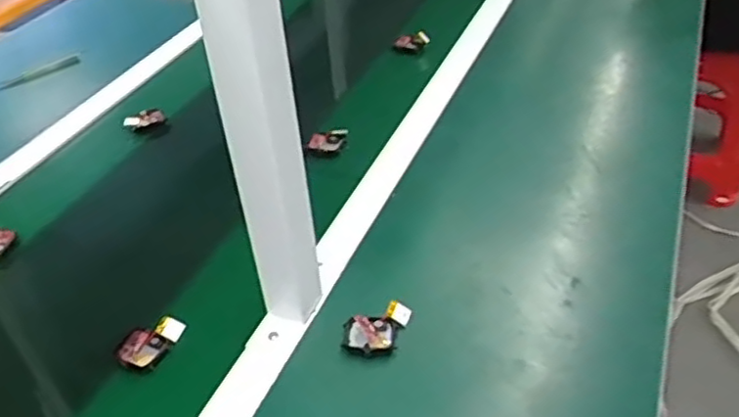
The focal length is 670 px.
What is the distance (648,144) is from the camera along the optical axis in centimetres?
77.3

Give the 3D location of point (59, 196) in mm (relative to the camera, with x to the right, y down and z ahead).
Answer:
(-390, -15, 844)

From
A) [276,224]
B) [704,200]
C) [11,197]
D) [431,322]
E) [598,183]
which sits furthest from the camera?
[704,200]

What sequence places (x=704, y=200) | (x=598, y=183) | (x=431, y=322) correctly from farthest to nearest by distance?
1. (x=704, y=200)
2. (x=598, y=183)
3. (x=431, y=322)

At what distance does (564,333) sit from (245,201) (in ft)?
0.957

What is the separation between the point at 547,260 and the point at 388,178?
1.918ft

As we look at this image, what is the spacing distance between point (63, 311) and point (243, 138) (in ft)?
1.763

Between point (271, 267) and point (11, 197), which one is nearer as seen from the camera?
point (271, 267)

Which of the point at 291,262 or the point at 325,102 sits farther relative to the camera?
the point at 325,102

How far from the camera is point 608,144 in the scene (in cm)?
76.7

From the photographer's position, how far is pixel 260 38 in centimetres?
43.7

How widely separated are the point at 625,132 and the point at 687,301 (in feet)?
2.378

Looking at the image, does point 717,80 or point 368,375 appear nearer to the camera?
point 368,375

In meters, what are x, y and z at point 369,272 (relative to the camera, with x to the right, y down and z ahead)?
(0.000, 0.060, 0.633)

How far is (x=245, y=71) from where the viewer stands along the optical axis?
0.447 m

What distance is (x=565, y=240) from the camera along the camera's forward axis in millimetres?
661

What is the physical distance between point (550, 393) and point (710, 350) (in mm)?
894

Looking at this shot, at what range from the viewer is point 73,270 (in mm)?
875

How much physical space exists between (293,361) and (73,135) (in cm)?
46.4

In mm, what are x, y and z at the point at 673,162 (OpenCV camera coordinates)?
(337, -51, 745)

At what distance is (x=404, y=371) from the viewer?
0.557 metres

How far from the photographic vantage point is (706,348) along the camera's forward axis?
4.160ft

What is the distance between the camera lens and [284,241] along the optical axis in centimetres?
54.5
